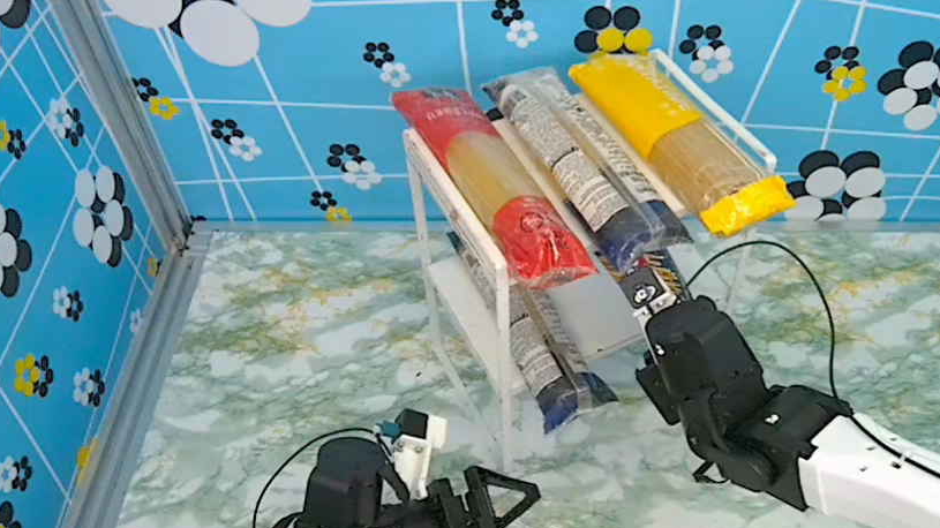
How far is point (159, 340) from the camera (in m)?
1.130
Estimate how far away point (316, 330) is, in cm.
111.4
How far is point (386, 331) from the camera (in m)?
1.113
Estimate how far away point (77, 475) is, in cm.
102.4
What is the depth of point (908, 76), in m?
1.070
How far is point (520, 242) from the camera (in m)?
0.694
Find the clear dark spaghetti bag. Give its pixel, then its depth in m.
(549, 353), 0.846 m
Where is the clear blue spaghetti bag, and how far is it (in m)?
(542, 114), 0.813 m
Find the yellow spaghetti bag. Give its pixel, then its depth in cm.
(699, 148), 78.0 cm
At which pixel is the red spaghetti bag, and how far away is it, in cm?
(539, 246), 68.3 cm
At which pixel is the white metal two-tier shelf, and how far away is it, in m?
(461, 300), 0.893 m
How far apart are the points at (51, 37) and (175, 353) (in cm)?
39.8
